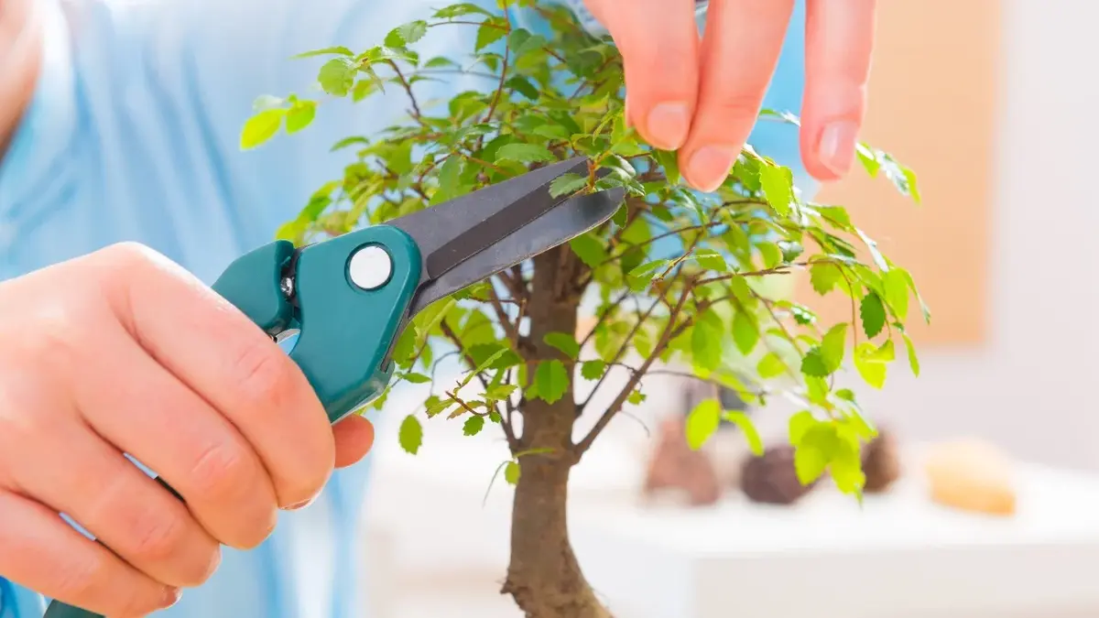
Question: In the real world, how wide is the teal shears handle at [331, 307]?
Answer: 37 millimeters

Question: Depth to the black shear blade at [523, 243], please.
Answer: 317 millimeters

